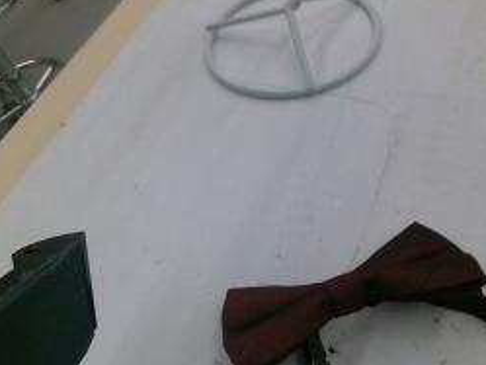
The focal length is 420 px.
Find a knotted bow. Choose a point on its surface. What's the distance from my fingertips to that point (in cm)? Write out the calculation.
Where the fingertips would meet: pixel (290, 249), depth ≈ 11.2 cm
Knotted bow: pixel (420, 270), depth ≈ 18.9 cm
Ahead = object depth - fingertip depth = 18.9 - 11.2 = 7.7 cm
Right of the fingertips ≈ 6.6 cm
Down from the fingertips ≈ 1.4 cm
Distance = √(ahead² + right² + down²) = √(7.7² + 6.6² + 1.4²) = 10.2 cm
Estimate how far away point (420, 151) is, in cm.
25.5
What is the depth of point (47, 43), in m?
1.488
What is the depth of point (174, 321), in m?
0.227
